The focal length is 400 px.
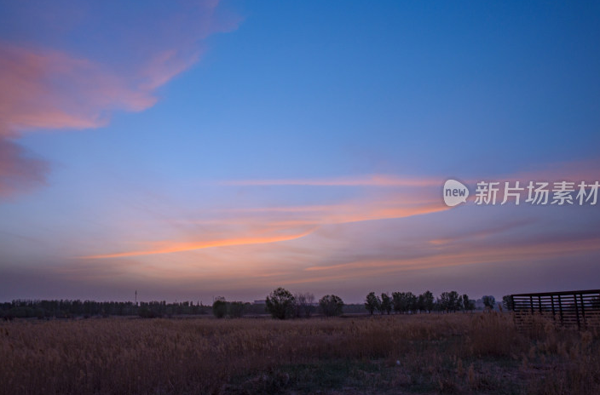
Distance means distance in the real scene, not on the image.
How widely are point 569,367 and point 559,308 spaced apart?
14286 mm

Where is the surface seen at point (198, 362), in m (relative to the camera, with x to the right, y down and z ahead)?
(-2.66, 4.29, 10.47)

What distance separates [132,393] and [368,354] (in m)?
8.01

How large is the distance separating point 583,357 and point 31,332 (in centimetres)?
2097

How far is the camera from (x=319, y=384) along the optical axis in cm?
941

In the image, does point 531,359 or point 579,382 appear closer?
point 579,382

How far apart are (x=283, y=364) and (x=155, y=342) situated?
5.02 m

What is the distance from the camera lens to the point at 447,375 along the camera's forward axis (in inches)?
368

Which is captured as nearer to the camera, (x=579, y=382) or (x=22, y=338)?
(x=579, y=382)

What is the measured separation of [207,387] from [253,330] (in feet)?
43.8

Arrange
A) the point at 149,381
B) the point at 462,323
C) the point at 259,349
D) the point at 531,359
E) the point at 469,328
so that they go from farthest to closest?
the point at 462,323 > the point at 469,328 > the point at 259,349 > the point at 531,359 > the point at 149,381

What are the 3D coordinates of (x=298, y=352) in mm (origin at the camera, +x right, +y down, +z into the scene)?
(-55, 5240, 13696)

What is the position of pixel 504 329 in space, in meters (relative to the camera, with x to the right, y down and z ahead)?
(7.39, 4.77, 14.82)

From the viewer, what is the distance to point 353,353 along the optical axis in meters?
13.8

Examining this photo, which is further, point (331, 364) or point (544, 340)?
point (544, 340)

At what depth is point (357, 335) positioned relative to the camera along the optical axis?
53.3 ft

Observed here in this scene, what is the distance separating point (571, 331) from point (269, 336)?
11741 mm

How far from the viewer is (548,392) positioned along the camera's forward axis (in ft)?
22.9

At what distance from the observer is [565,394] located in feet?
21.9

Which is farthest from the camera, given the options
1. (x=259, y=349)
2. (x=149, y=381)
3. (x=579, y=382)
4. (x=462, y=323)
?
(x=462, y=323)

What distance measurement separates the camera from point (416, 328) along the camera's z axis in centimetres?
1988

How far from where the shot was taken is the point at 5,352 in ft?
36.4

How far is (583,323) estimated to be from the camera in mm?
18444
